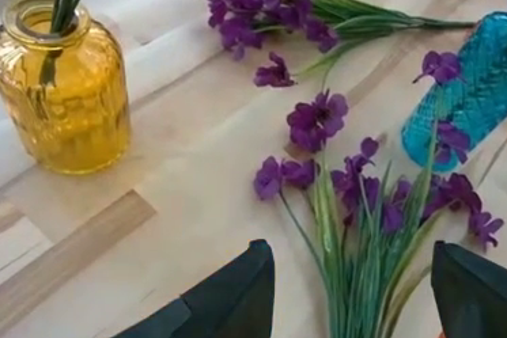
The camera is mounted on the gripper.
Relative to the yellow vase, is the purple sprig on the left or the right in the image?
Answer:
Right.
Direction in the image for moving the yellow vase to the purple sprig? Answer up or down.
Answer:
Down.
